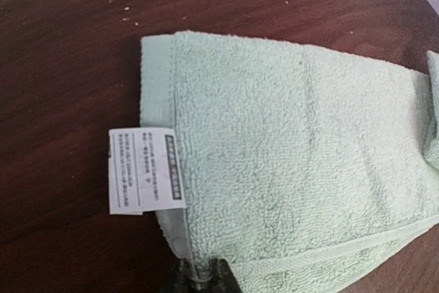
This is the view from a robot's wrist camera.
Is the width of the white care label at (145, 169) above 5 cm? no
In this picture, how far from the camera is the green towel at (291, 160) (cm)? 11.7 cm
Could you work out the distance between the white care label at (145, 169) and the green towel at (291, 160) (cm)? 6.7 cm
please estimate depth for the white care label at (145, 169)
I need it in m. 0.100 m
